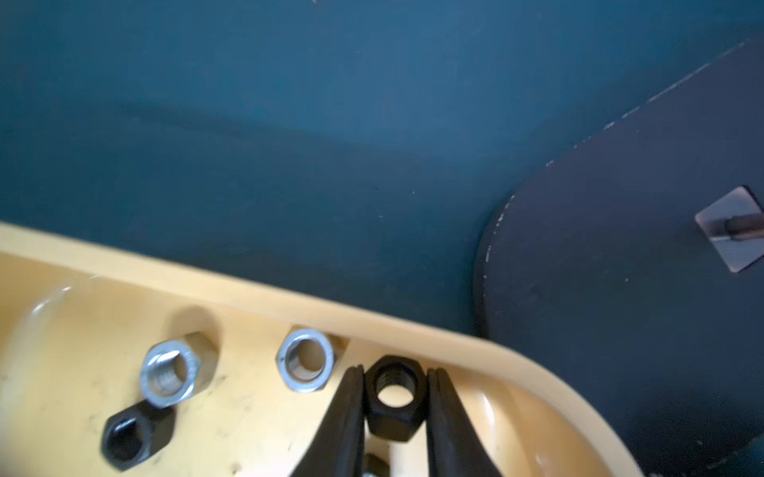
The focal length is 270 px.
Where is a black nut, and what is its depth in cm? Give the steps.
Location: (394, 423)
Opposite edges: (365, 398), (427, 398)
Size in pixels = 427 - 365 = 62 px
Actual size ≈ 1.8 cm
Distance = focal length × actual size / size in pixels = 270 × 1.8 / 62 = 7.8 cm
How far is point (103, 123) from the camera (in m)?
0.15
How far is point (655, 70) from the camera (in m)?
0.14
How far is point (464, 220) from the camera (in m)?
0.13
